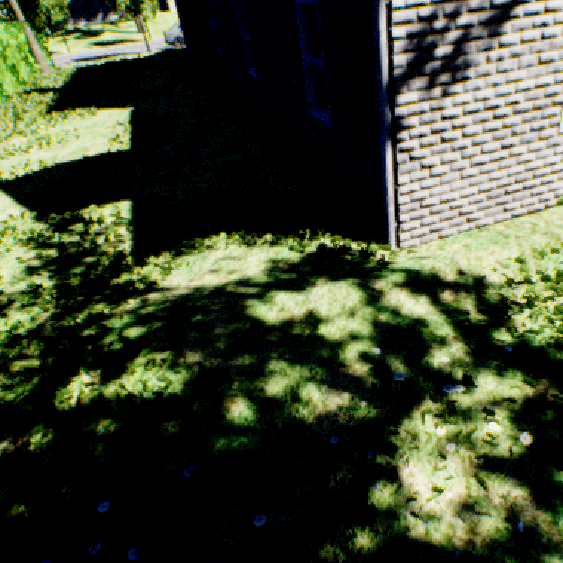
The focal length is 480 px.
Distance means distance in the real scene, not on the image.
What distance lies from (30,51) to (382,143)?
30450 mm

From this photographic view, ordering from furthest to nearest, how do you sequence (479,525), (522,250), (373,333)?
1. (522,250)
2. (373,333)
3. (479,525)

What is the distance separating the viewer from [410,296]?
14.5 ft

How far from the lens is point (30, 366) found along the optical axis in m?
4.82

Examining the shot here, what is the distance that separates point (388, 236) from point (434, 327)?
1.73m

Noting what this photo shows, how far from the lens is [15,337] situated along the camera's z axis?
17.9 feet

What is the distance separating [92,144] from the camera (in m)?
12.8

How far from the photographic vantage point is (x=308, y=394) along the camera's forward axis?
3626 millimetres

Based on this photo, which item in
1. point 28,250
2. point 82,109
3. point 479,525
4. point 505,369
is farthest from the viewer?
point 82,109

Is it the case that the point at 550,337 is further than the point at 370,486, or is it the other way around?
the point at 550,337

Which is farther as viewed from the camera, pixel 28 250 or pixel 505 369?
pixel 28 250

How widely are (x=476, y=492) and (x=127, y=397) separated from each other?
2782 millimetres

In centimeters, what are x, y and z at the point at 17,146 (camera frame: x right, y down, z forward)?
(-692, -354, 1390)

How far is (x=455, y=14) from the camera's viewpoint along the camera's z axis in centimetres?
448

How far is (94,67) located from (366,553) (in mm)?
30825

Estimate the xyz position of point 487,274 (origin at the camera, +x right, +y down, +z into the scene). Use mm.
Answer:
(2081, -65, 4547)

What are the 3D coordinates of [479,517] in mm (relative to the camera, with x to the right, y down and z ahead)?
(1267, 1511, 2813)

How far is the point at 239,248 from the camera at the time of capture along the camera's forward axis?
6.16m

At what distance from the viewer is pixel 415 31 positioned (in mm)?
4470

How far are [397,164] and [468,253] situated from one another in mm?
1223

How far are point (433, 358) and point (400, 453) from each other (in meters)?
0.92

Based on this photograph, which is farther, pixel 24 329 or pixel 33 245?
pixel 33 245

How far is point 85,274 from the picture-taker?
6563mm
